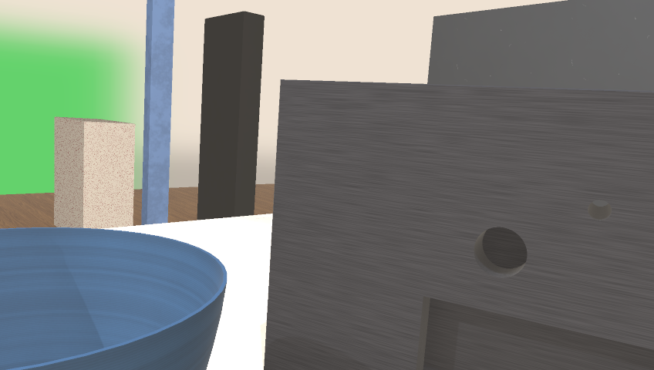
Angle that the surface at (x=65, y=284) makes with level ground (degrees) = 77
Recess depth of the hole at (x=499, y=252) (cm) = 1.5
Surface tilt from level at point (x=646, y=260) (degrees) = 90
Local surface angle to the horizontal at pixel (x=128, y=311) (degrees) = 76
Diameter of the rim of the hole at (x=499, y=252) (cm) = 1.8
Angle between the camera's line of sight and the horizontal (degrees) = 7
